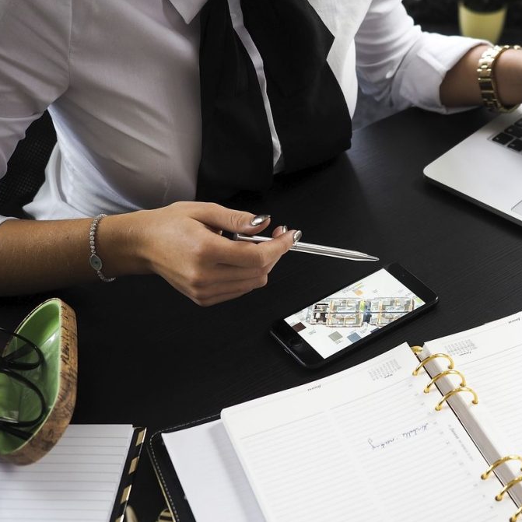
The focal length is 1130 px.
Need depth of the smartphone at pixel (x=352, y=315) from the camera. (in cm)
About 89.3 cm

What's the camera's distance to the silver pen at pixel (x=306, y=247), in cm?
About 90.3 cm

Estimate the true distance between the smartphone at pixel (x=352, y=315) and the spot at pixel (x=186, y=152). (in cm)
About 22.7 cm

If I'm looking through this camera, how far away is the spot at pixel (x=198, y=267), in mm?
About 843 mm

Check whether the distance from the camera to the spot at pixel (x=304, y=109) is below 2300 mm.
Yep

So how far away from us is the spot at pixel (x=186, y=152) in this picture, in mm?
About 993 mm

